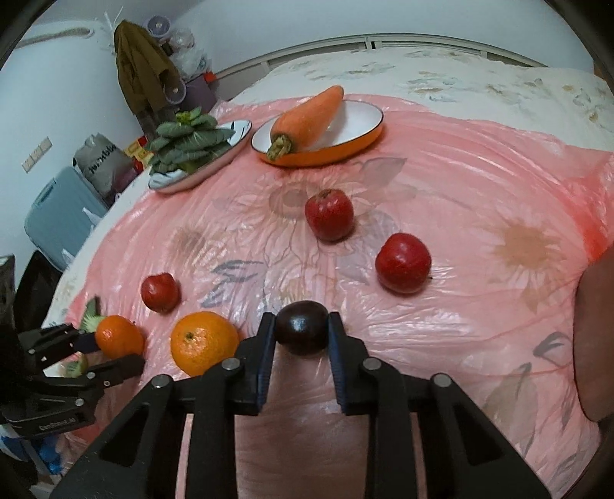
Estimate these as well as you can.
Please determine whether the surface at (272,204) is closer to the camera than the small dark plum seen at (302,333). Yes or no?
no

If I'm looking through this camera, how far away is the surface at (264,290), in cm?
Around 15.5 centimeters.

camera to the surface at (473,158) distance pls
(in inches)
It's about 6.7 inches away.

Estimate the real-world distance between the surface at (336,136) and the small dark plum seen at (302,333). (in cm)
Looks like 22.5 centimeters.

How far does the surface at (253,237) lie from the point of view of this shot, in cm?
It's 18.6 centimeters away.

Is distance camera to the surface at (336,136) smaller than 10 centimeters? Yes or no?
no

